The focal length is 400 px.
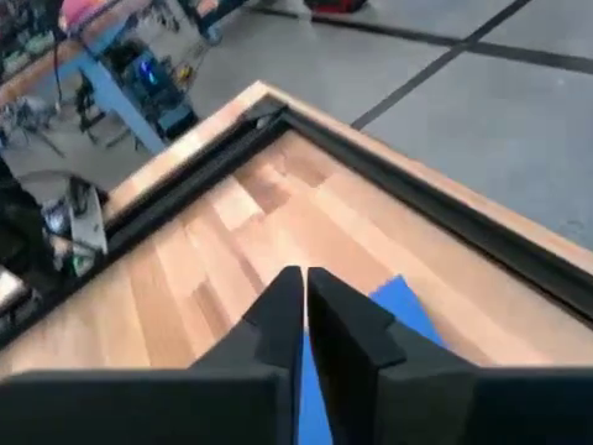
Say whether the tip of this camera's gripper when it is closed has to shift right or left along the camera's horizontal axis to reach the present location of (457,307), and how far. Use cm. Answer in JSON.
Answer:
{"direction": "right", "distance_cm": 10.9}

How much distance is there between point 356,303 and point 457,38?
80.65 inches

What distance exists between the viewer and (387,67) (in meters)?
1.890

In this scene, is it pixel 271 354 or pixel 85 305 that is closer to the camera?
pixel 271 354

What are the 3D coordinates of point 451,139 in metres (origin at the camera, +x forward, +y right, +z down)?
(1.418, 0.531, -0.287)

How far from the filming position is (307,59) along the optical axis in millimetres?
2312

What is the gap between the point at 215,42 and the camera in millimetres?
3307

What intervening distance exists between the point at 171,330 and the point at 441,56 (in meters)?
1.777

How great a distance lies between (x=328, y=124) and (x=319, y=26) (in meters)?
2.386

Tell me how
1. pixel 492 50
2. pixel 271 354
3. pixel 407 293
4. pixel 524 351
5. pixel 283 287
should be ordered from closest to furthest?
pixel 271 354, pixel 283 287, pixel 524 351, pixel 407 293, pixel 492 50

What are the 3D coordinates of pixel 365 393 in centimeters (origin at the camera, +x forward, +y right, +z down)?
(6.3, 1.1, 2.7)

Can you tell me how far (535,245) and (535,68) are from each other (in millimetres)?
1505

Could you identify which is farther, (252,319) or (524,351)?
(524,351)

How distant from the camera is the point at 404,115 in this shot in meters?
1.618

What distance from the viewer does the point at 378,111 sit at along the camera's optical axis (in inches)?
67.16

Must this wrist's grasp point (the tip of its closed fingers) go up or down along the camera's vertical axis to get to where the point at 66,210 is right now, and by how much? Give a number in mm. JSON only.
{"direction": "up", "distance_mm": 36}

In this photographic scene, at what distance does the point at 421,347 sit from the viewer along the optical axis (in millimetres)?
65

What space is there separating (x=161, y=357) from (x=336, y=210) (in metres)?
0.219

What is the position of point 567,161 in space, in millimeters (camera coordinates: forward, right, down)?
(1173, 759, -172)

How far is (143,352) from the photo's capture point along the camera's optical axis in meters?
0.380

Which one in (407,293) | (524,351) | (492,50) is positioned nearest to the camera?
(524,351)

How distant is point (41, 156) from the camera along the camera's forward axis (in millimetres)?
2918

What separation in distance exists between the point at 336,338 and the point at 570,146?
1.395m

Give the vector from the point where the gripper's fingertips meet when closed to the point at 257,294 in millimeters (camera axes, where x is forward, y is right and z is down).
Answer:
(259, -39, 48)

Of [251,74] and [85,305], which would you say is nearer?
[85,305]

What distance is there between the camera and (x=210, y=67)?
296.4 cm

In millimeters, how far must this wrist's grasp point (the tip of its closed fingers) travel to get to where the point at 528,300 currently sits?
220
